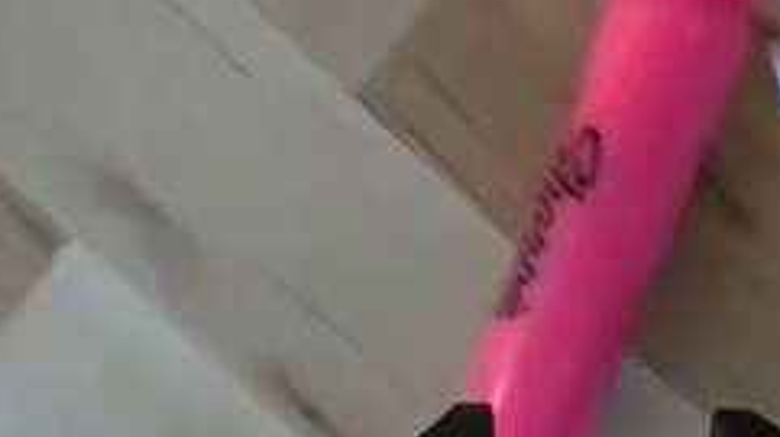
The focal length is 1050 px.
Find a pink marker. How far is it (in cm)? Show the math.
Location: (616, 176)
Opposite edges: (557, 155), (688, 201)
Span in the image = sqrt((688 - 557)^2 + (201 - 155)^2) = 139 px
Real span: about 1.7 cm
Distance from the camera = focal length * real span / span in the image = 1050 * 1.7 / 139 = 12.8 cm
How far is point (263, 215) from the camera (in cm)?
14.6
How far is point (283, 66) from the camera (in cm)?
14.1
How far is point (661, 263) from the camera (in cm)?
13.9
